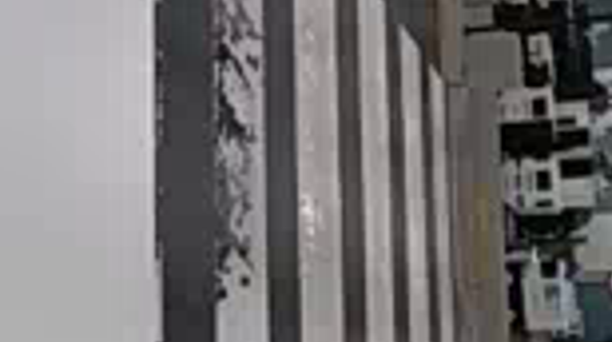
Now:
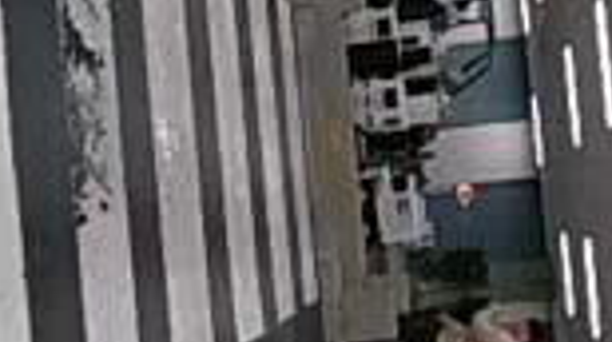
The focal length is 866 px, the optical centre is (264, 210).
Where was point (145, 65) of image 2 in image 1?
[294, 142]
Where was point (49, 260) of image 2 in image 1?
[186, 334]
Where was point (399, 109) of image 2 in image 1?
[552, 191]
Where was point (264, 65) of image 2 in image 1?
[414, 142]
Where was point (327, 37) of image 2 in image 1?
[480, 116]
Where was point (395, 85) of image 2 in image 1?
[549, 166]
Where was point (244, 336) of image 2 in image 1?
out of view
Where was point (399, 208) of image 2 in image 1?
[547, 294]
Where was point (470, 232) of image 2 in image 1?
out of view
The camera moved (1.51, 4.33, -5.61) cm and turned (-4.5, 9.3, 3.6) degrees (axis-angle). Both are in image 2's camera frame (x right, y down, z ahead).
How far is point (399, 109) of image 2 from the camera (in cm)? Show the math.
Match in image 1: (552, 191)
Lens distortion: small
Corrected for the turn = (552, 191) rotated by (4.5, -9.3, -3.6) degrees = (400, 112)
Shift in y = 112 - 109 = 3 px, too small to triangulate
Depth by eye ≈ 952.9 cm
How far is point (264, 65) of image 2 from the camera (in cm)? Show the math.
Match in image 1: (414, 142)
Lens distortion: small
Corrected for the turn = (414, 142) rotated by (4.5, -9.3, -3.6) degrees = (266, 69)
Shift in y = 69 - 65 = 4 px, too small to triangulate
Depth by eye ≈ 545.0 cm
